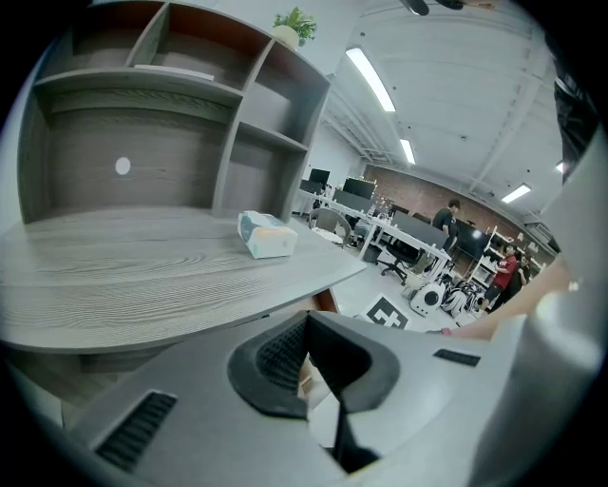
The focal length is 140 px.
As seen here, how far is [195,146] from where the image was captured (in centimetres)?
31.7

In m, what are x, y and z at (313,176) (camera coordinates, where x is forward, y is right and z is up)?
(3.161, 0.236, 1.551)

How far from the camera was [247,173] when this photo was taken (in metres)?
0.468

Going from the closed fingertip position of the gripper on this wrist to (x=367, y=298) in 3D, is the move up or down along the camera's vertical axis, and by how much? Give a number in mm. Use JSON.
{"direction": "down", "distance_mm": 594}

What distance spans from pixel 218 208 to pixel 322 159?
4.026 m

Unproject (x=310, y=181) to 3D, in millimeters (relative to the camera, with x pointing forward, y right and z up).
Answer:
(3169, 147, 1432)

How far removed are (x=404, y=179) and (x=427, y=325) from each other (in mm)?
4526

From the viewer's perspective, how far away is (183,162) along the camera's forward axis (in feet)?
1.043

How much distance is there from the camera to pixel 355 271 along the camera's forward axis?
33.7 cm

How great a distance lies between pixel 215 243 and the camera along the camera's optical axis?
252mm

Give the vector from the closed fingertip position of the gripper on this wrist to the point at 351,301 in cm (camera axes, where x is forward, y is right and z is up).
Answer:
(129.4, 48.8, -57.1)

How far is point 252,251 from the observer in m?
0.249

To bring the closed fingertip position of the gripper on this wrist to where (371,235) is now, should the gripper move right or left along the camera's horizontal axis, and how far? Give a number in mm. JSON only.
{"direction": "right", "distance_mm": 1121}

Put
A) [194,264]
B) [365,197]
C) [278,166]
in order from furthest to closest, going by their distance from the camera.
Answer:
[365,197] > [278,166] > [194,264]

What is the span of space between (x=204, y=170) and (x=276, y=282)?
0.426 m

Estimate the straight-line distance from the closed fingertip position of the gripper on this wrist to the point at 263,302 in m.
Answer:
0.090

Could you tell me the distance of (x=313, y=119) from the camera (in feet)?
1.359

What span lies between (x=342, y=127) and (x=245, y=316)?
14.573 ft

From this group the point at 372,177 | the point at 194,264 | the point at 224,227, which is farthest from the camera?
the point at 372,177

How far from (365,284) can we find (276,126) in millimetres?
1903

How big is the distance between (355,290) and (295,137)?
5.375 ft

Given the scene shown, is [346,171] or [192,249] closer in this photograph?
[192,249]

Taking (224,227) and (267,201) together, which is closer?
(224,227)

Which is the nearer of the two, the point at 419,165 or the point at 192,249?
the point at 192,249

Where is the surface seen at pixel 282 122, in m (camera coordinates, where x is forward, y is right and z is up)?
(0.440, -0.079, 0.451)

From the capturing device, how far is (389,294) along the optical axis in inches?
67.76

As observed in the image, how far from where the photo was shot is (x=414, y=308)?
4.935ft
